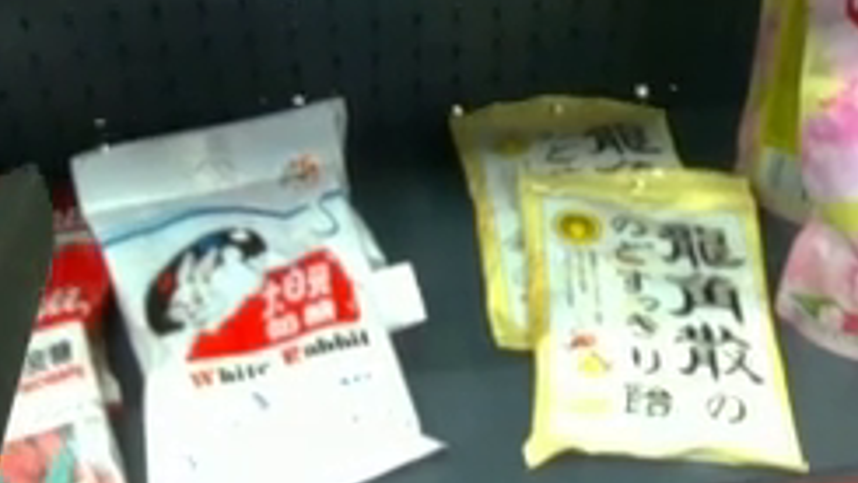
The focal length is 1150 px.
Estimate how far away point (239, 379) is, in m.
0.54
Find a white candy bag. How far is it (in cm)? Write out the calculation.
Pixel: (243, 246)
Opposite edges: (139, 350), (410, 292)
Span in pixels = √((410 − 139)² + (350 − 292)²) = 277 px
True span ≈ 13.5 cm
Depth = focal length × true span / span in pixels = 1150 × 13.5 / 277 = 56.0 cm
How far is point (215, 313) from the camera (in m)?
0.55
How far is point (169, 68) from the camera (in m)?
0.66
